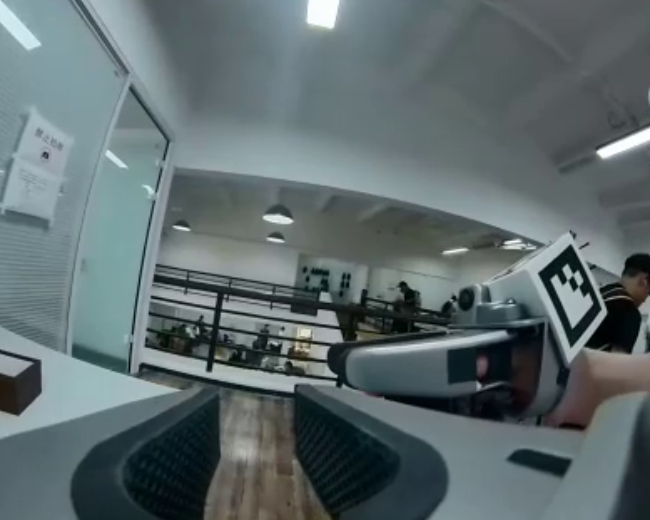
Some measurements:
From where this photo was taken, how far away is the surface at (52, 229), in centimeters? 81.2 cm
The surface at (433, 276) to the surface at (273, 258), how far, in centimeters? 282.9 cm
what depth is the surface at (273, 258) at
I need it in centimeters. 380.4 cm
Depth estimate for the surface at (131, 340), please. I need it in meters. 1.900 m
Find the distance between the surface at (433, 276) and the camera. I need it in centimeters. 451.8 cm
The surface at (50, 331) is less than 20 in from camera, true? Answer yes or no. No
